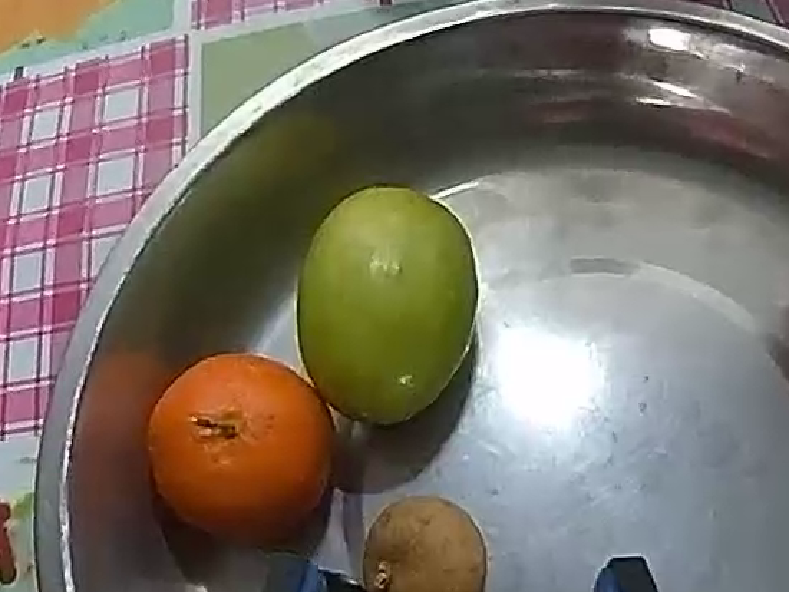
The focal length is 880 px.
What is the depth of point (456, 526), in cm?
17.2
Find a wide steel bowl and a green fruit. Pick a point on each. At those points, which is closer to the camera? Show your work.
Wide steel bowl: at (643, 171), depth ≈ 22.0 cm
Green fruit: at (388, 287), depth ≈ 17.7 cm
Compare the depths: 17.7 < 22.0
Closer: green fruit
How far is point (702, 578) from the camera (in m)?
0.185
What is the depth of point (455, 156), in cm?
22.1
